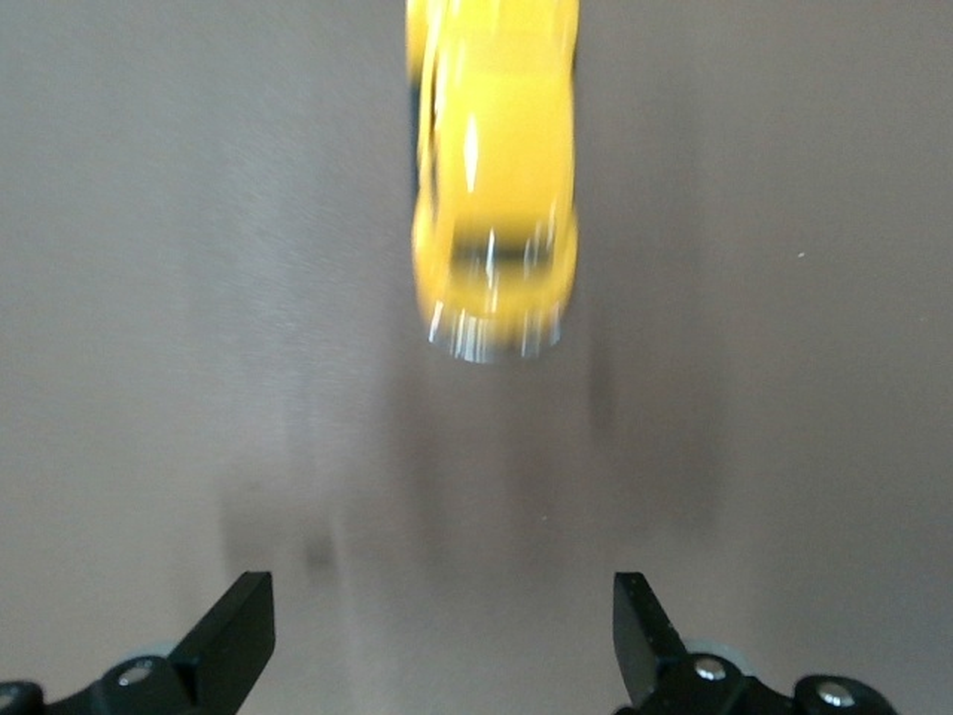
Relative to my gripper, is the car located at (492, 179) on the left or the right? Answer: Right
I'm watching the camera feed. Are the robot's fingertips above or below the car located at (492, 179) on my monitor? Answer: Below
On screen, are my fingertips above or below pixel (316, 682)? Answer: Above
